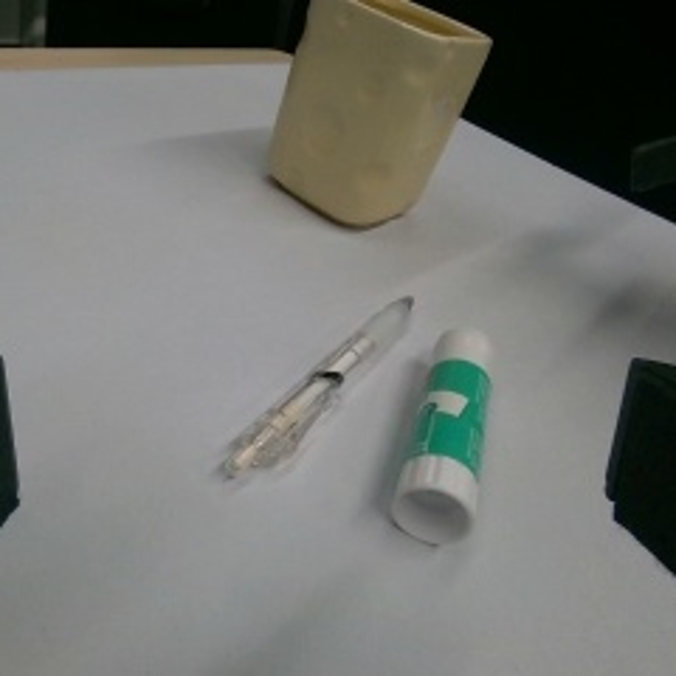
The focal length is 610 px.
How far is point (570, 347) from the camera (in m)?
0.324
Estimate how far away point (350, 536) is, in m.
0.195
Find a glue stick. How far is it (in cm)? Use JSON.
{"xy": [432, 511], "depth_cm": 19.0}
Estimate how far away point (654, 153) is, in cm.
33.7
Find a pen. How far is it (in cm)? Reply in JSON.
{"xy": [263, 446], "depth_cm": 20.3}
